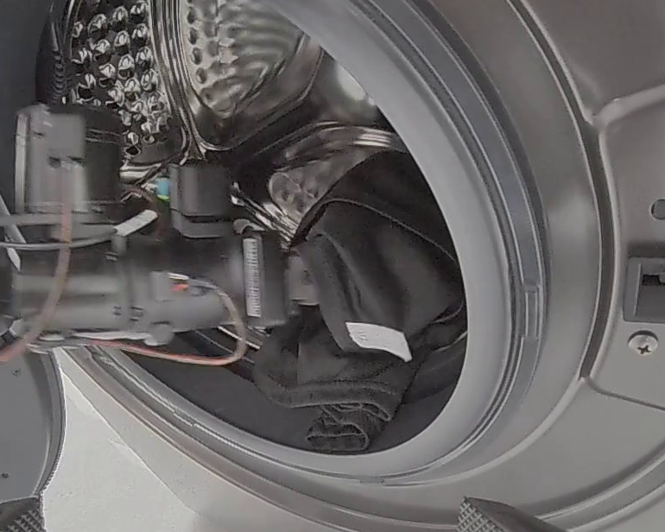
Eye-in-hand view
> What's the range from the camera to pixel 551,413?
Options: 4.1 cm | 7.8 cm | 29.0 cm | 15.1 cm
15.1 cm
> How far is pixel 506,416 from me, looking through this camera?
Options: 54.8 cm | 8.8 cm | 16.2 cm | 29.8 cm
16.2 cm
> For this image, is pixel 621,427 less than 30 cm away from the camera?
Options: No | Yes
Yes
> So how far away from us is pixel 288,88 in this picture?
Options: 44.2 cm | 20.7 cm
44.2 cm
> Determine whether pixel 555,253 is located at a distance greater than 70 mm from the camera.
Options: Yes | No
Yes
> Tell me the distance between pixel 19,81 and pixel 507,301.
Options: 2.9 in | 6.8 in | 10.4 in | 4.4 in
10.4 in
